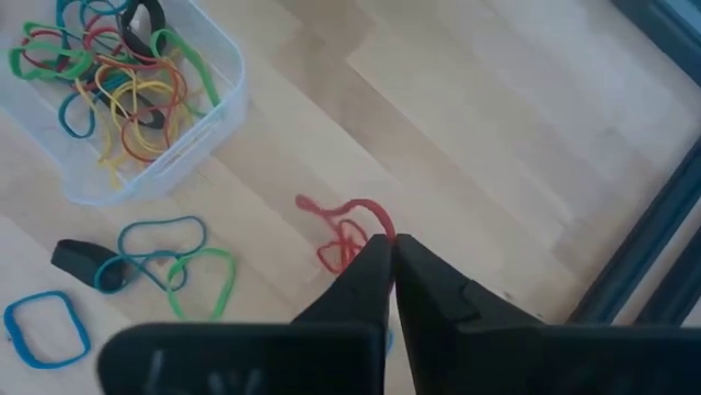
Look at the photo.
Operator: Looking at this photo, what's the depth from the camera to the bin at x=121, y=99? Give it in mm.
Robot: approx. 274 millimeters
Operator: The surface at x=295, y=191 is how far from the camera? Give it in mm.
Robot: approx. 303 millimeters
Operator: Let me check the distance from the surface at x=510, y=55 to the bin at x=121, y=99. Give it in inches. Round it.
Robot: approx. 14 inches
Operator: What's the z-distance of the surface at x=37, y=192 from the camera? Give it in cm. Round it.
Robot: approx. 28 centimeters
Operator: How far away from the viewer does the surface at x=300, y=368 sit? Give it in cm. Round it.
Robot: approx. 3 centimeters
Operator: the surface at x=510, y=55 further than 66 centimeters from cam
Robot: no
